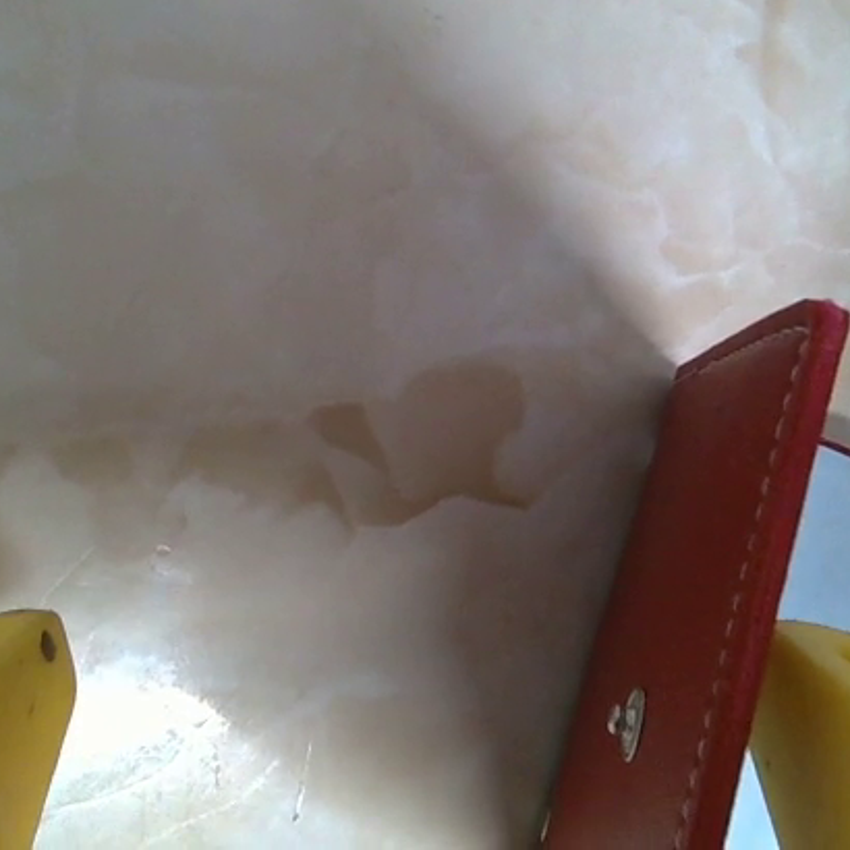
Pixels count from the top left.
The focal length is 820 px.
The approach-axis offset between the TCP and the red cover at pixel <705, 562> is 0.6 inches.
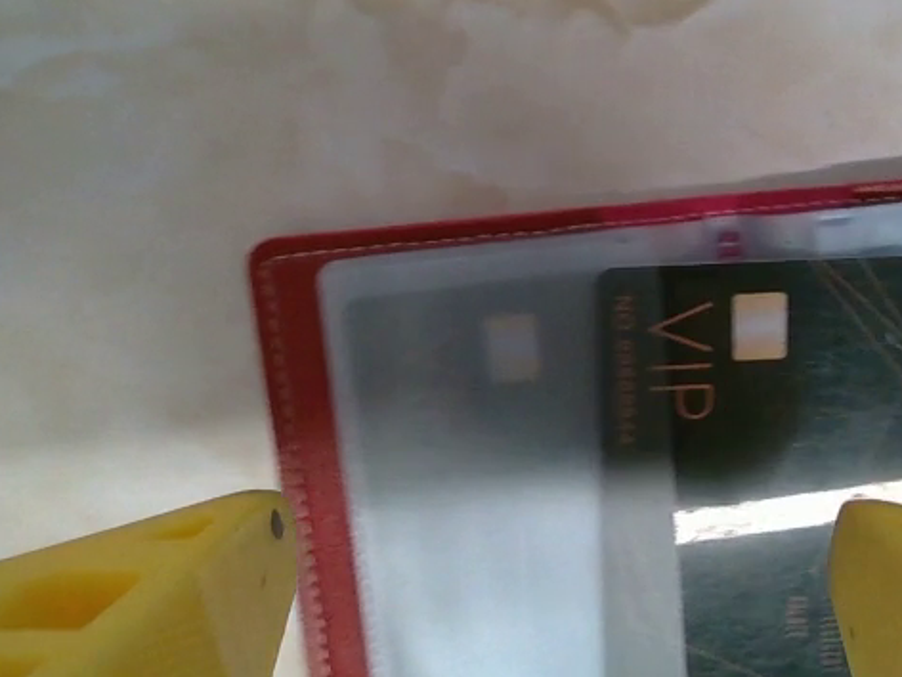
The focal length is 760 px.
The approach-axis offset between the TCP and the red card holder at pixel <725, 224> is 2.0 inches.
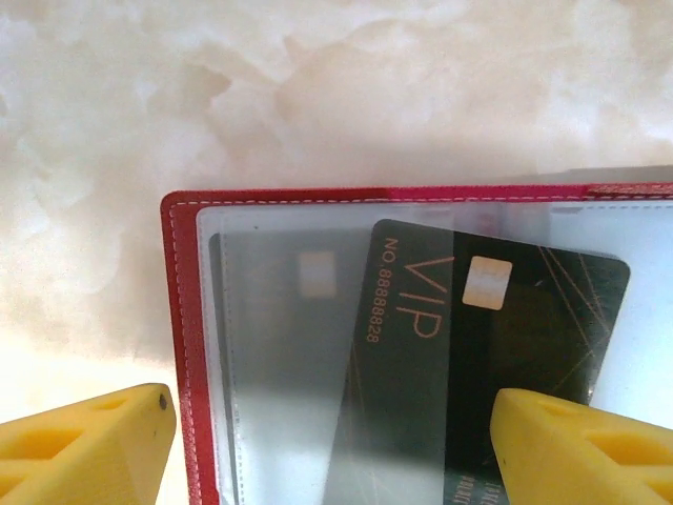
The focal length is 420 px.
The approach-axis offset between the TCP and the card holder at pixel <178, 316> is 1.0 inches.
